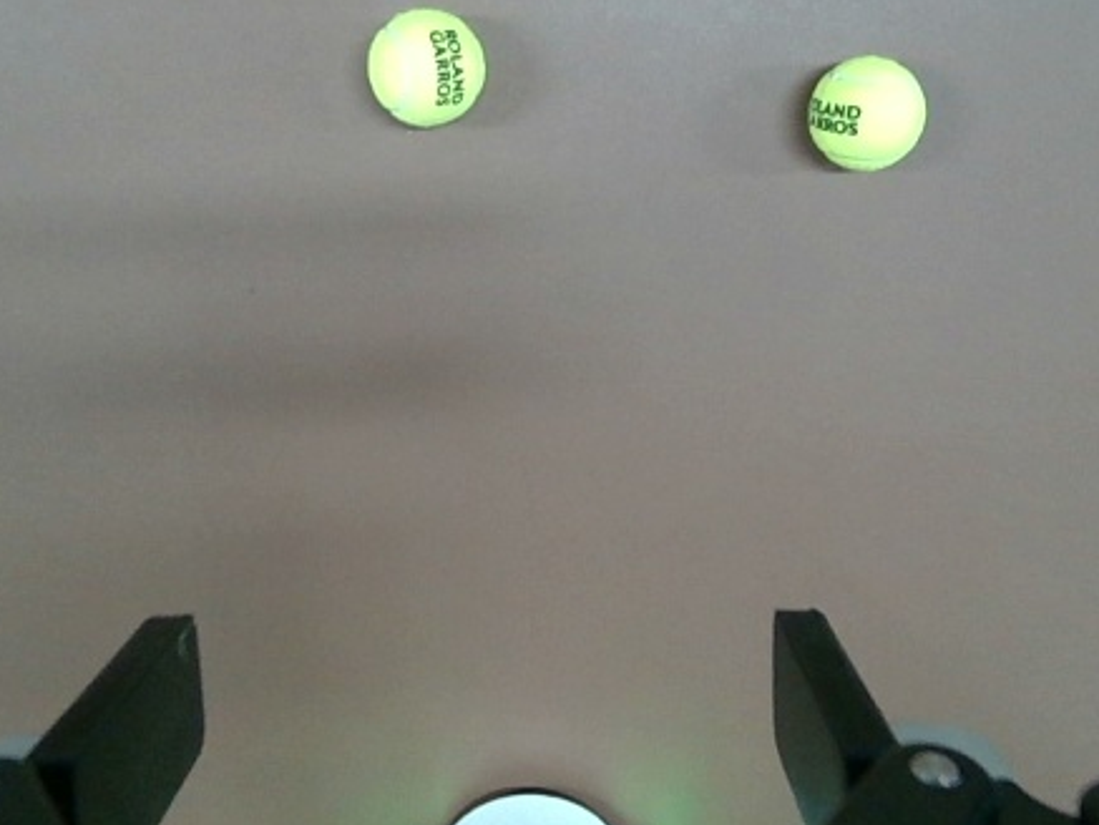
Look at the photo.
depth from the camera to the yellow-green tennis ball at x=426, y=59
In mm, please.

558 mm.

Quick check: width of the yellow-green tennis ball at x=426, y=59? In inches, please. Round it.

3 in.

